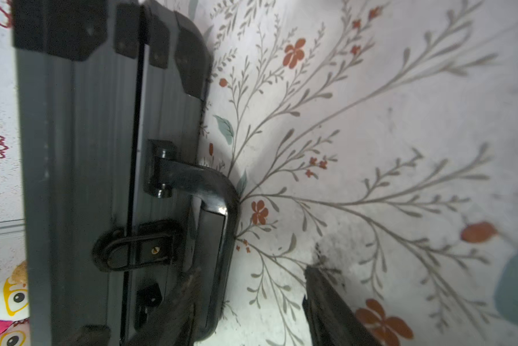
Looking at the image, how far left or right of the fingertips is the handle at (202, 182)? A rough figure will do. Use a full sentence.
The TCP must translate sideways to align with the handle at (202, 182), by 3 cm left.
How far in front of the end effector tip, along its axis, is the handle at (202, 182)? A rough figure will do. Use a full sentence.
Looking down the gripper's axis, the fingertips are behind the handle at (202, 182) by 5 cm.
